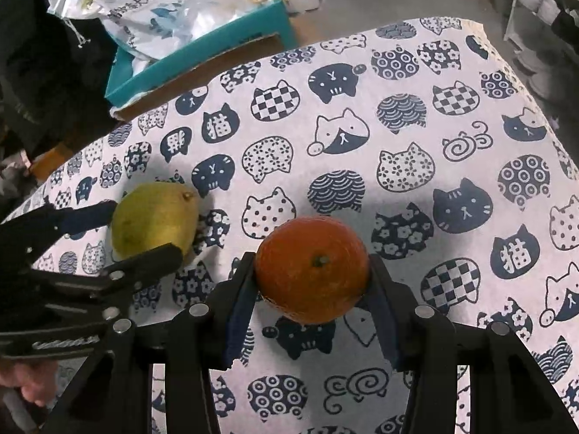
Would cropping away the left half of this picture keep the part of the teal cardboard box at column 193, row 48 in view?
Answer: No
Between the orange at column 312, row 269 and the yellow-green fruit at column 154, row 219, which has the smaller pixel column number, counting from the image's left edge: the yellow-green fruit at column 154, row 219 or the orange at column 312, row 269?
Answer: The yellow-green fruit
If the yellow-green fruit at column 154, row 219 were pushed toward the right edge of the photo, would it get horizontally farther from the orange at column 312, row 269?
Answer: No
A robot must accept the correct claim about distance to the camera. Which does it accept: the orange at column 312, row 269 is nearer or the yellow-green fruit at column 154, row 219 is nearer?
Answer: The orange is nearer
